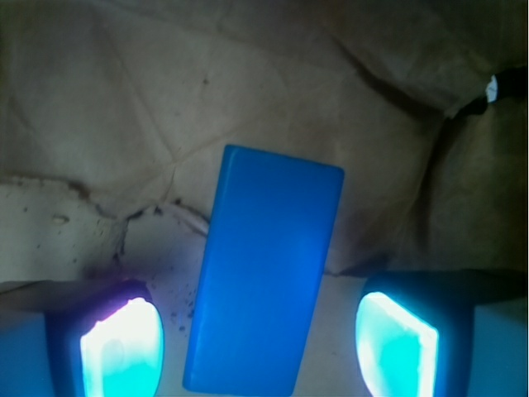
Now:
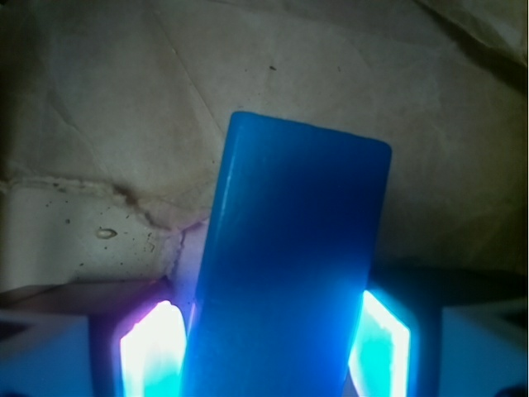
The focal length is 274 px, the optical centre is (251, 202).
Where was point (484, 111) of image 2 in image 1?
[374, 126]
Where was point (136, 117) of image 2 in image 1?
[86, 122]
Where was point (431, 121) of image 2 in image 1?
[330, 134]
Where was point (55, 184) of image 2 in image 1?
[20, 184]
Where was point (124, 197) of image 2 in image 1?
[77, 192]
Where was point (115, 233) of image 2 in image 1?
[67, 220]
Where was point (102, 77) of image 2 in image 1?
[55, 84]
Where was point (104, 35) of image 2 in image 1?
[56, 45]
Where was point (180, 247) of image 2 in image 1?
[125, 231]
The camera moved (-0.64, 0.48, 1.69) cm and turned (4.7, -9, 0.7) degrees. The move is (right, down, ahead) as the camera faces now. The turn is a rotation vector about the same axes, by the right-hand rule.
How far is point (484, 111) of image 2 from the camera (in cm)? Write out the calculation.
In image 1: (374, 126)
Lens distortion: too large to triangulate
Estimated depth ≈ 6.2 cm
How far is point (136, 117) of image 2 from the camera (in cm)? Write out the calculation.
In image 1: (86, 122)
Lens distortion: small
With the camera's turn undone = (86, 122) rotated by (-4.7, 9, -0.7) degrees = (142, 152)
Shift in y = 152 - 117 = 35 px
Pixels from centre = 152 - 202 = -50 px
Depth = (focal length * move down - pixels from centre * move ahead) / shift = (274 * 0.48 - (-50) * 1.69) / 35 = (131.52 - (-84.5)) / 35 = 216.02 / 35 = 6.2 cm
